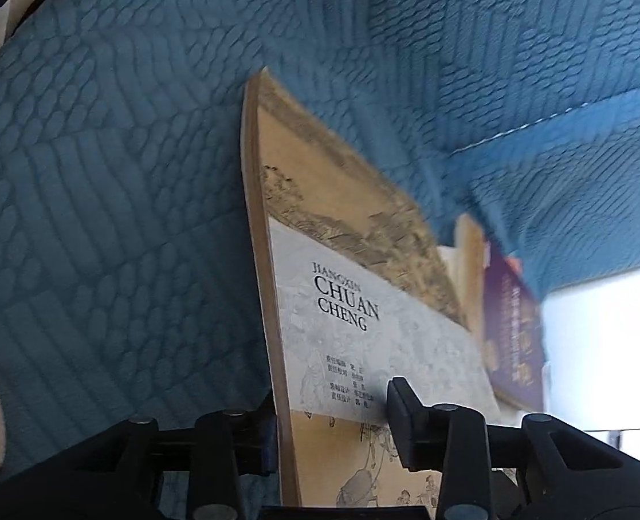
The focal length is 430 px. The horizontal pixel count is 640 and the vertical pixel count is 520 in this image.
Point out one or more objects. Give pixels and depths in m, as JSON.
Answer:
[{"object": "blue sofa", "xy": [116, 213], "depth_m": 0.133}]

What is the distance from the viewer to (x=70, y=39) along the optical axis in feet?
0.407

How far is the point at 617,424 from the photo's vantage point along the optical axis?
0.549 m

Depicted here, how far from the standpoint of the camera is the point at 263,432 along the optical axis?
0.311ft

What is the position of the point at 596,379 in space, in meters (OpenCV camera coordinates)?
(0.473, 0.198, 0.601)

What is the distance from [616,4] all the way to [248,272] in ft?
1.118

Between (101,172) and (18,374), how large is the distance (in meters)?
0.071

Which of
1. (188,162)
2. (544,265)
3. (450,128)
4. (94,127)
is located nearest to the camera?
(94,127)

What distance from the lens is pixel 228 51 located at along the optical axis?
18.1cm

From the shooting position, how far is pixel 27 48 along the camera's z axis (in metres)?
0.111

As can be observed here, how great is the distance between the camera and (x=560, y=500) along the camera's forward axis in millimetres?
54

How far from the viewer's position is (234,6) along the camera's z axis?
0.615 ft

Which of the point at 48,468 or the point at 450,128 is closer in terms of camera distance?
the point at 48,468

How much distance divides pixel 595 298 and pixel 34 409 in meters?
0.790

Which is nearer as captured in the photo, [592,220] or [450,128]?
[450,128]

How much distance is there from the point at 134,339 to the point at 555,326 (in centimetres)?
74.3

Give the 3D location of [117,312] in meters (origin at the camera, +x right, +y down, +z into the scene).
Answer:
(-0.067, 0.016, 0.128)

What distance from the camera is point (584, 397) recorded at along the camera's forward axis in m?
0.607
